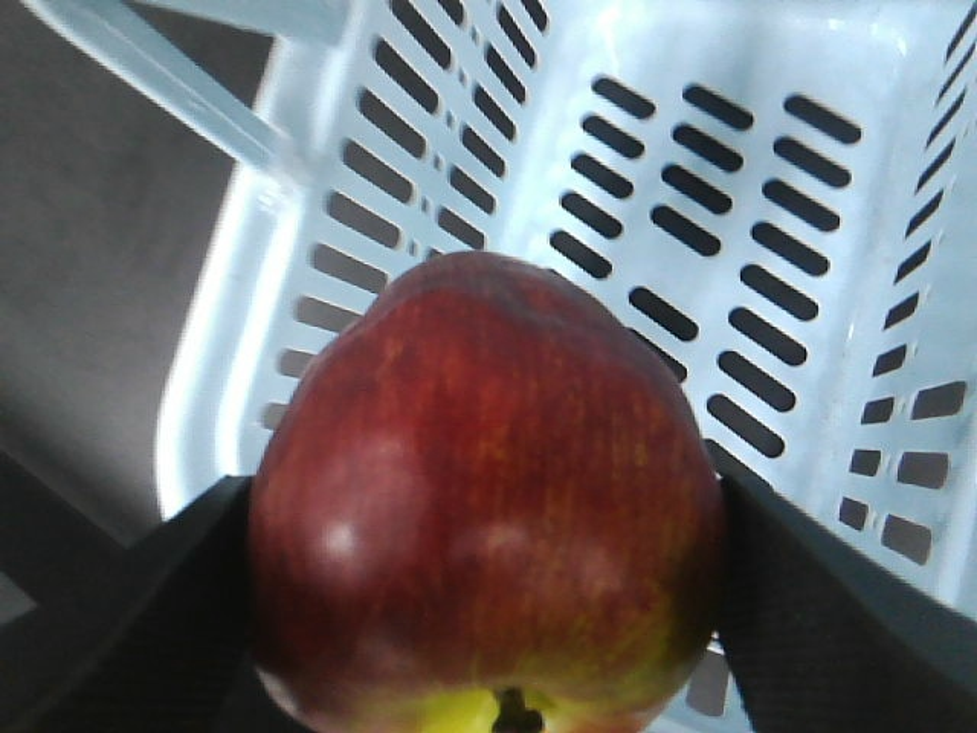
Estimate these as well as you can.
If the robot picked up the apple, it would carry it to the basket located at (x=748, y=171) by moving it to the right in the frame.
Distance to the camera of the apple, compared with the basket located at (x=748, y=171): closer.
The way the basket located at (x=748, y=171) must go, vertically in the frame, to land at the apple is down.
